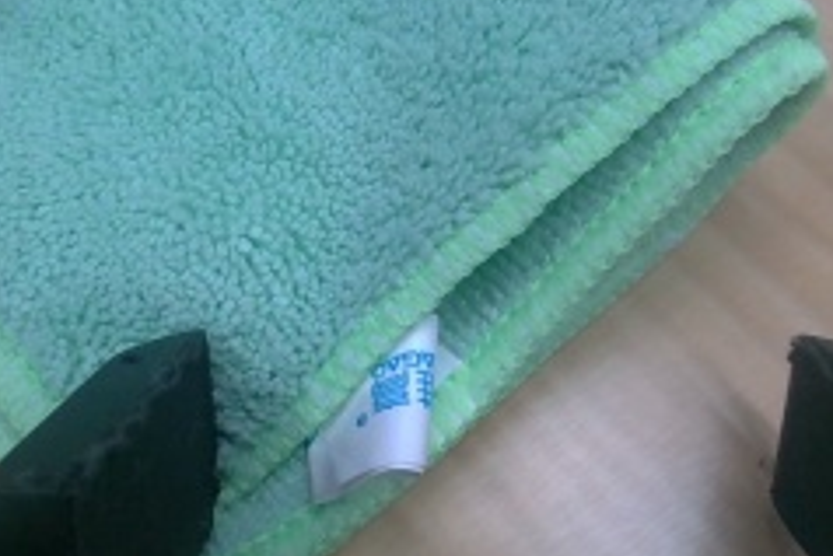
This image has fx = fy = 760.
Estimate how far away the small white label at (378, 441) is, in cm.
9.0
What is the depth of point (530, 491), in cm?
10.4
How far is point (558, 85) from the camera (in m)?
0.090
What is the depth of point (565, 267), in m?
0.091
